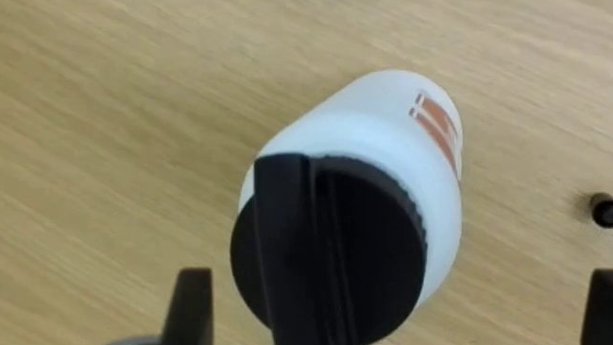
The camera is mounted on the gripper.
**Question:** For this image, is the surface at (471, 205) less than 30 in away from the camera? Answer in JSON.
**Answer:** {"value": true}

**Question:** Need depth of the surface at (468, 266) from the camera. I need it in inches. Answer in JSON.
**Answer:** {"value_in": 18.4}

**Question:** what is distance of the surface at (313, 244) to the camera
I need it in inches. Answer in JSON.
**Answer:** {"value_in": 8.4}

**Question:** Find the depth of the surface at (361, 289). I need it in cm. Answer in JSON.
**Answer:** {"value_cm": 23.9}

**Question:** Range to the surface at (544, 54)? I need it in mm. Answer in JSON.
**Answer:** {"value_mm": 430}

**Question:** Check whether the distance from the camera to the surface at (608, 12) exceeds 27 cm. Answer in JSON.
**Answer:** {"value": true}

